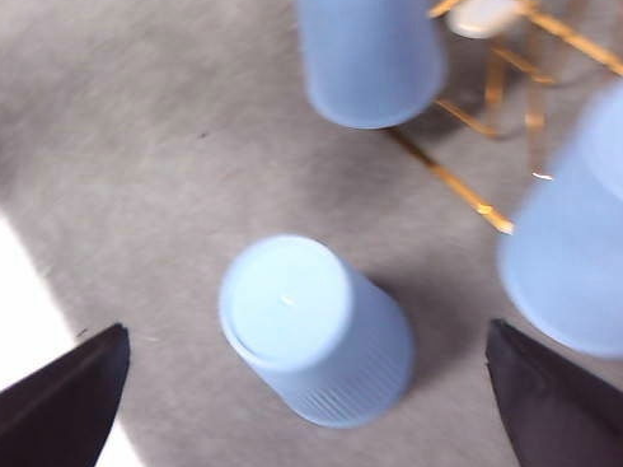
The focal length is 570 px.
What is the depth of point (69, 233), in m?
0.412
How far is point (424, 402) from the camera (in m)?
0.306
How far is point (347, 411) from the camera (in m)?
0.288
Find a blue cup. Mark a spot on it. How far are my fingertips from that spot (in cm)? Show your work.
Where the fingertips would meet: at (312, 341), depth ≈ 12.3 cm
Blue cup: at (375, 65), depth ≈ 29.6 cm
Ahead = object depth − fingertip depth = 29.6 − 12.3 = 17.3 cm
Right of the fingertips ≈ 3.4 cm
Down from the fingertips ≈ -10.1 cm
Straight-line distance = √(ahead² + right² + down²) = √(17.3² + 3.4² + (-10.1)²) = 20.3 cm
